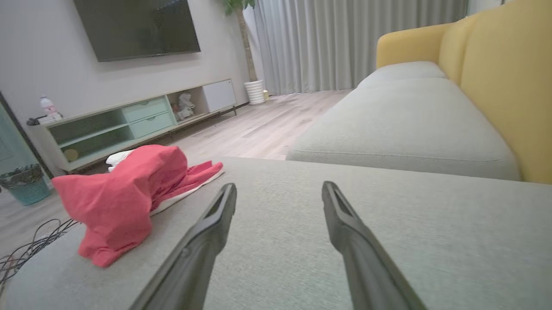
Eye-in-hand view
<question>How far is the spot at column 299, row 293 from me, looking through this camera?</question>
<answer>Roughly 19.5 cm.</answer>
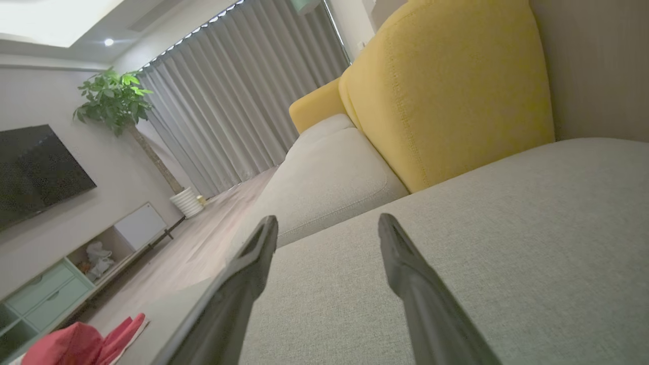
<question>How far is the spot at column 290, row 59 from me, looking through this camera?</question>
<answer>Roughly 340.9 cm.</answer>
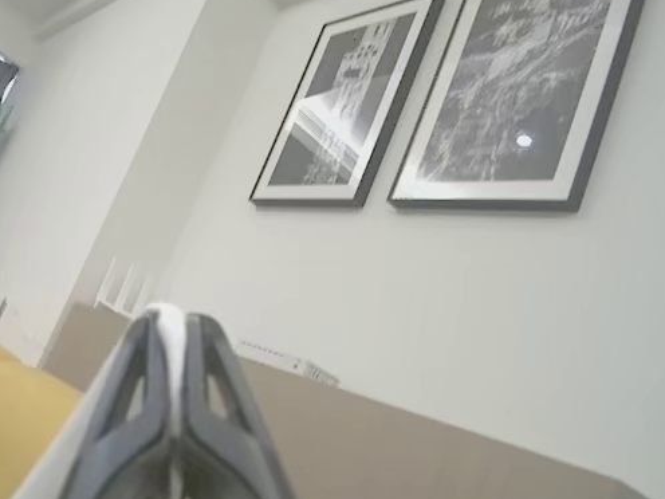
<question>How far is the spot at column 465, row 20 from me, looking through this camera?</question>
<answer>Roughly 174.6 cm.</answer>
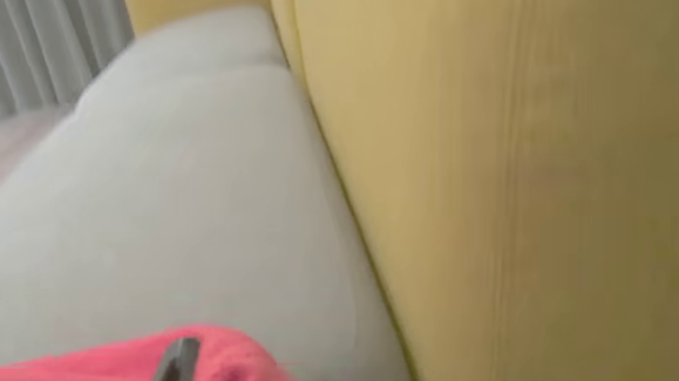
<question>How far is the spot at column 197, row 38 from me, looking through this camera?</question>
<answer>Roughly 184.1 cm.</answer>
